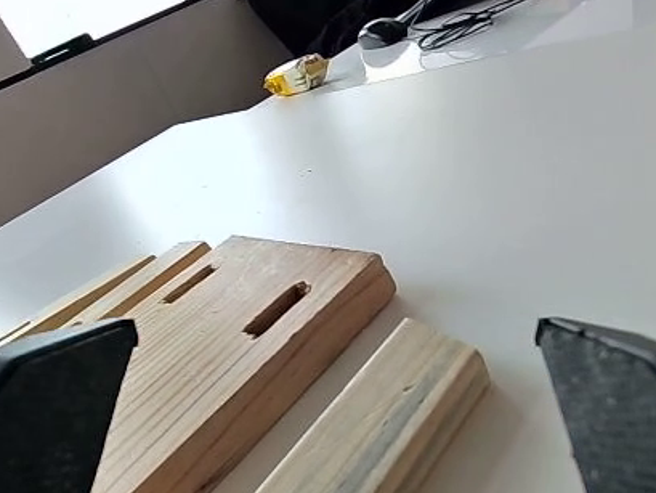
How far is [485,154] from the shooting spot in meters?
0.335

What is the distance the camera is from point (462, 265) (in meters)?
0.236

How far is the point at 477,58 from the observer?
1.852 feet

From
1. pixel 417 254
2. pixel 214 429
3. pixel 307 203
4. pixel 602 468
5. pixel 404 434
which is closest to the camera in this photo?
pixel 602 468

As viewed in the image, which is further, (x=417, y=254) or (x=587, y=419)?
(x=417, y=254)

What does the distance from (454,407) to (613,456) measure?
8.7cm

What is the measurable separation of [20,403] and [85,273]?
428 mm

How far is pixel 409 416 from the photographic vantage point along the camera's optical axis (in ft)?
0.480

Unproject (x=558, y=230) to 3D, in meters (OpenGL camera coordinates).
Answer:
(0.110, 0.007, -0.230)

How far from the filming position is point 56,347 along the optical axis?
75 millimetres

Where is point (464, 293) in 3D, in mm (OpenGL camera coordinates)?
(62, -21, -217)

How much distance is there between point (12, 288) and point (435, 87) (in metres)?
0.476

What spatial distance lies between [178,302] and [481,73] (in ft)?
1.281

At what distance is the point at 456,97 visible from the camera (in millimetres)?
470

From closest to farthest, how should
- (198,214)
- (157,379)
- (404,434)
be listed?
1. (404,434)
2. (157,379)
3. (198,214)

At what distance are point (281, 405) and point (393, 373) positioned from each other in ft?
0.181

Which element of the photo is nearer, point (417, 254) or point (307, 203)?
point (417, 254)

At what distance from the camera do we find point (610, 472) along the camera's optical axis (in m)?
0.069

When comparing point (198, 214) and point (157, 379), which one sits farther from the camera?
point (198, 214)

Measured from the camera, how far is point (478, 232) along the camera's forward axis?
0.257 meters

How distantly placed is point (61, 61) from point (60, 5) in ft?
0.812

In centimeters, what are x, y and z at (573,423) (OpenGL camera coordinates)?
(4.3, -3.0, -8.0)

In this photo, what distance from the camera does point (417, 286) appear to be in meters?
0.236
